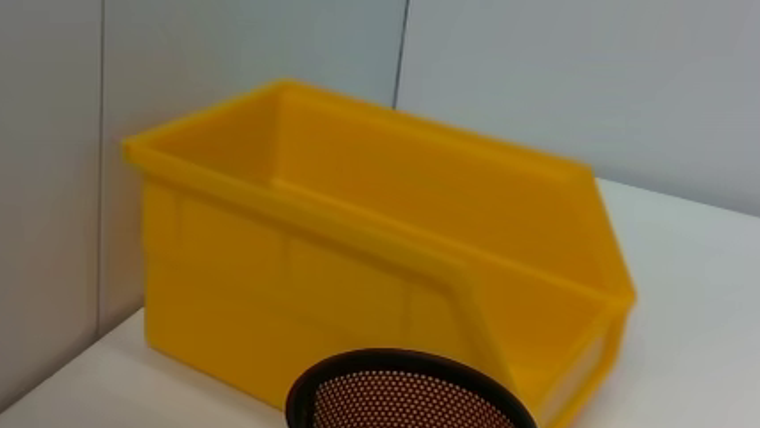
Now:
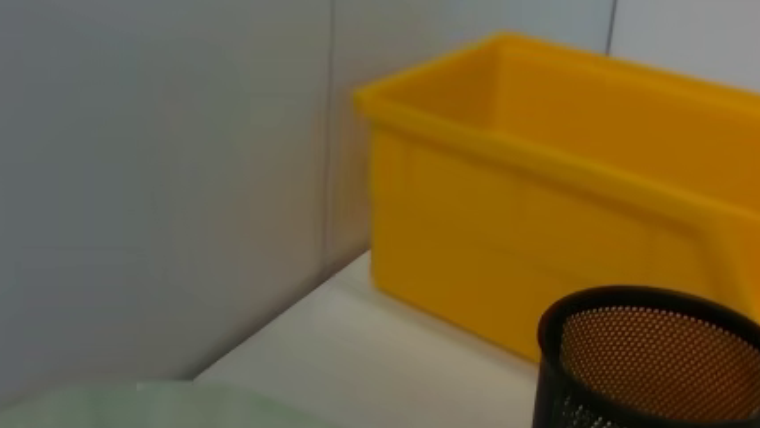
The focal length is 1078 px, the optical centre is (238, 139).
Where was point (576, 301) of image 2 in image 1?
[328, 367]
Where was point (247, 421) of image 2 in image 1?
out of view
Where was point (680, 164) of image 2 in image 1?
[449, 213]
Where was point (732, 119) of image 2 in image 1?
[495, 170]
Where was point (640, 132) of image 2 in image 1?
[411, 181]
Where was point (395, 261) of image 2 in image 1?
[167, 318]
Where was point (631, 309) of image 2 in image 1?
[383, 374]
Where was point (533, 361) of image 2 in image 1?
hidden
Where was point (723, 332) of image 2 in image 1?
[472, 397]
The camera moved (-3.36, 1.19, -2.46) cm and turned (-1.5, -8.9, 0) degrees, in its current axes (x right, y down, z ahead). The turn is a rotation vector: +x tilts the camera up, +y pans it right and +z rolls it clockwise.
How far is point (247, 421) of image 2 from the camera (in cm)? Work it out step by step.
Match in image 1: out of view, so can't triangulate
Depth: about 42.0 cm
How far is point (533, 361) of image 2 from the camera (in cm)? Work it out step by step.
Match in image 1: hidden, so can't triangulate
Depth: about 54.2 cm
